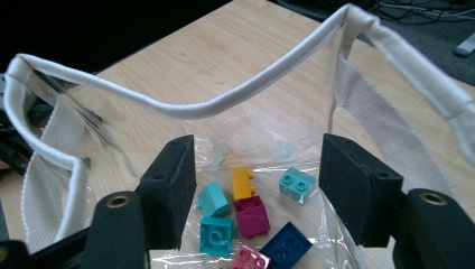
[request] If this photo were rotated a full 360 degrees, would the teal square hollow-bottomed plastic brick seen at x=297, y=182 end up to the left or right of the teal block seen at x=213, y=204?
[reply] right
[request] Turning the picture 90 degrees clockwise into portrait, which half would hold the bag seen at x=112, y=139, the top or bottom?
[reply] top
